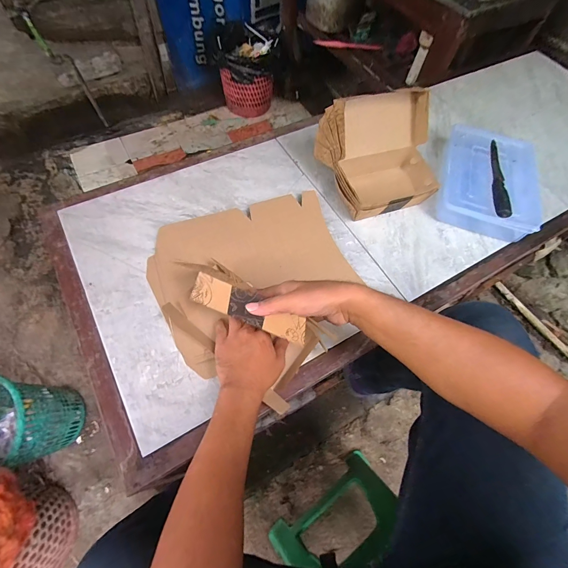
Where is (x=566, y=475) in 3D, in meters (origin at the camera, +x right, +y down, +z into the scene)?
(0.266, 0.180, 0.297)

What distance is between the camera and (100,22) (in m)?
1.385

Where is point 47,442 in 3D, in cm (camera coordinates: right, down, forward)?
(-66.8, 44.7, 89.3)

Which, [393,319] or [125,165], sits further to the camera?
[125,165]

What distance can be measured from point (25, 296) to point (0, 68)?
4.299ft

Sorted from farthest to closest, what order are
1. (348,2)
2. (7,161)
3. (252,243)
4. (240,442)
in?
1. (7,161)
2. (348,2)
3. (252,243)
4. (240,442)

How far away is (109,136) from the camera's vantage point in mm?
1591

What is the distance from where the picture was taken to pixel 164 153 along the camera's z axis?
5.096ft

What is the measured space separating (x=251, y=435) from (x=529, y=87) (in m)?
1.205

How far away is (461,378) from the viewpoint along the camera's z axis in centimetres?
35.2

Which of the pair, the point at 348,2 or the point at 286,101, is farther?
the point at 286,101

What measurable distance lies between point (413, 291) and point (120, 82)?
1805 millimetres

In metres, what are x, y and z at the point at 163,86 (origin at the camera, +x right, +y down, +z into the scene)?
(-0.644, -1.057, 1.692)

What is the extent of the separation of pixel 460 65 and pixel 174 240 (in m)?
1.397

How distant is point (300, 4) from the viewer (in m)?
1.410

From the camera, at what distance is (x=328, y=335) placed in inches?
20.78

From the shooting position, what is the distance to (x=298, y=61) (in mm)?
1891

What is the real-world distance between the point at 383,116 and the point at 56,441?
4.005ft

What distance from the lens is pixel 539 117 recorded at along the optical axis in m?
0.892

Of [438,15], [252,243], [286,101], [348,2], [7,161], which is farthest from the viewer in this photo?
[286,101]

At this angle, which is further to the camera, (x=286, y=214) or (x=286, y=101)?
(x=286, y=101)

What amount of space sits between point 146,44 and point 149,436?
1783 mm

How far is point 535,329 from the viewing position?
1314 millimetres
